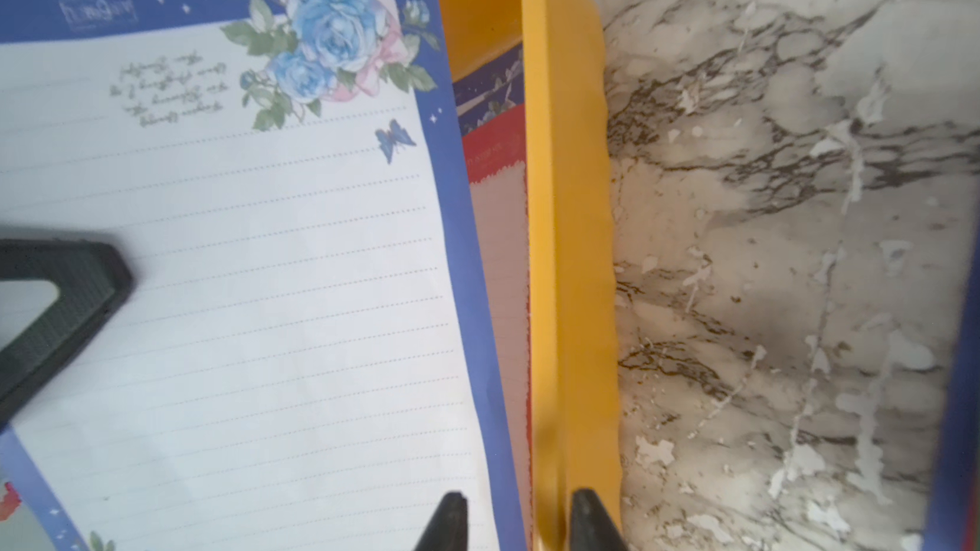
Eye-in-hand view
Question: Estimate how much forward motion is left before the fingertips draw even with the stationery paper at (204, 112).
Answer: 4.7 cm.

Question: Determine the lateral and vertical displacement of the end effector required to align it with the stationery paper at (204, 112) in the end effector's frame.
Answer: Left 7.9 cm, up 8.1 cm.

